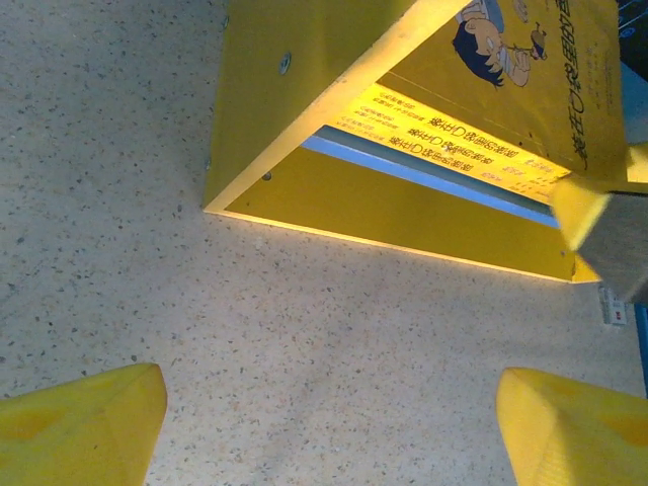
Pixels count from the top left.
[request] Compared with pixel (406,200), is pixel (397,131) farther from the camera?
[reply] nope
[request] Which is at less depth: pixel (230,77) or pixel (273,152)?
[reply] pixel (273,152)
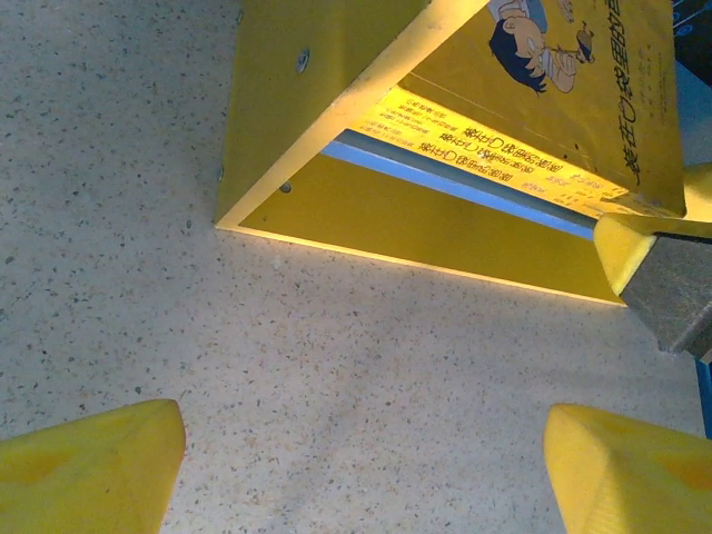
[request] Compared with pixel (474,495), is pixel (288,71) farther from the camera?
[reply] nope
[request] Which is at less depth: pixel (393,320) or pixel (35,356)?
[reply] pixel (35,356)
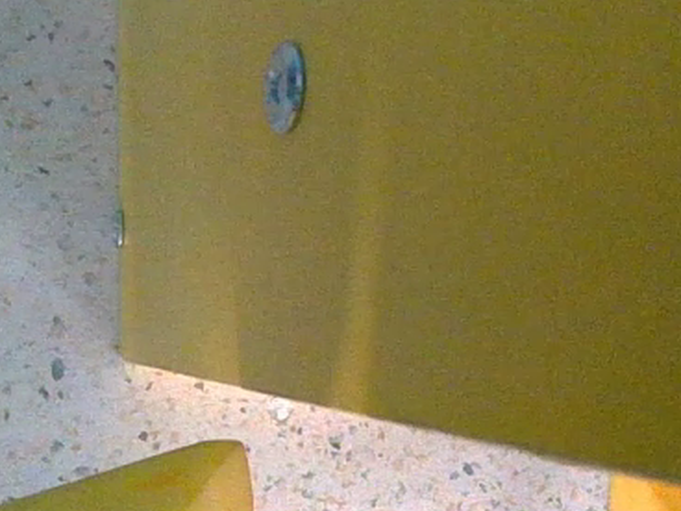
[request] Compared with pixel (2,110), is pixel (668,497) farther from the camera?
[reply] nope
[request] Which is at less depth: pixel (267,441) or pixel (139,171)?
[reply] pixel (139,171)
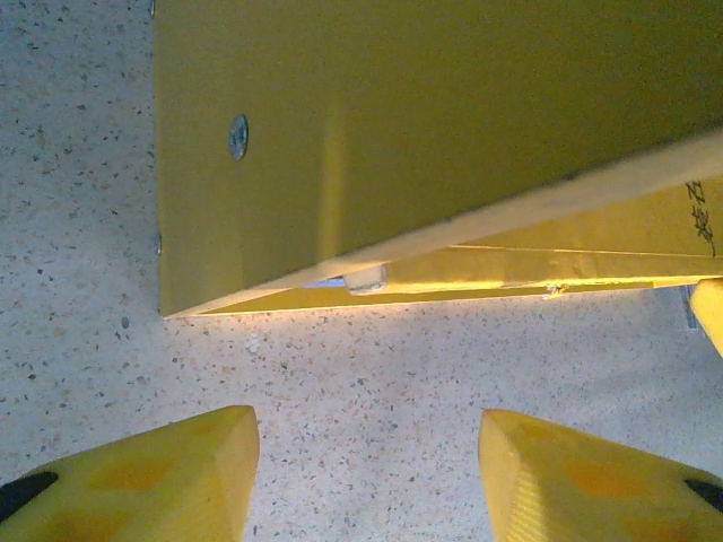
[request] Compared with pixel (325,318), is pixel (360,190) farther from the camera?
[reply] nope
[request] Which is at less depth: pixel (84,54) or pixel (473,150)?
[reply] pixel (473,150)
